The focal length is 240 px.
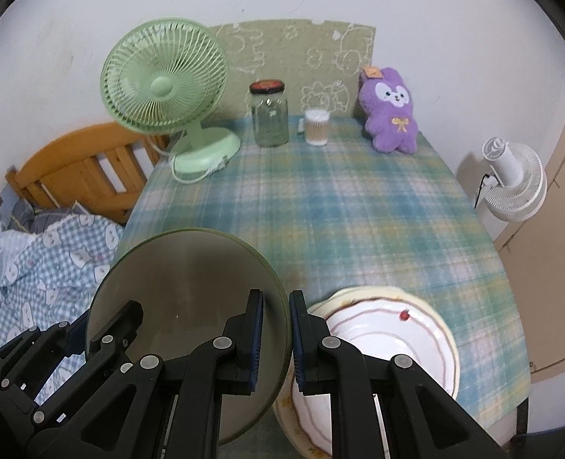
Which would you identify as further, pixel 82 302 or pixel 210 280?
pixel 82 302

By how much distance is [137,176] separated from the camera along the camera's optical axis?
0.648m

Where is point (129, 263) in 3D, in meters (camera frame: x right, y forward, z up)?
(-0.099, 0.127, -0.021)

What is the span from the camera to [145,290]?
0.136 metres

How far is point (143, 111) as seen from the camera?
29.2 cm

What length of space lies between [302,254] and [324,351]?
25.2 centimetres

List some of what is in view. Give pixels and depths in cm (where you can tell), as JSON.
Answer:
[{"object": "white fan", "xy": [512, 181]}, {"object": "green desk fan", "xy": [162, 90], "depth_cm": 27.1}, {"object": "dark lid", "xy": [268, 87], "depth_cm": 39.4}, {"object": "purple plush toy", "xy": [389, 111], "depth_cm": 42.8}]

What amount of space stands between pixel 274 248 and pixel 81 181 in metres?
0.807

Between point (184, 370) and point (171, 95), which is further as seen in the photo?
point (171, 95)

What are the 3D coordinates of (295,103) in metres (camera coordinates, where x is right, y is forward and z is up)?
(0.034, 0.540, 0.322)

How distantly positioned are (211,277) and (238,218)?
0.759 feet

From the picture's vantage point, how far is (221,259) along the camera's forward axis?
0.137 m

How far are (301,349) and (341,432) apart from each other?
1.46 inches

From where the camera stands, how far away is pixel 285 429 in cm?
15.9

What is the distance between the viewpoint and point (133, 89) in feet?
0.850

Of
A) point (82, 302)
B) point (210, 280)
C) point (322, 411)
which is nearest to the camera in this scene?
point (210, 280)

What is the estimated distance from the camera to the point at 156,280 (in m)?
0.141

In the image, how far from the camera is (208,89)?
0.313 metres
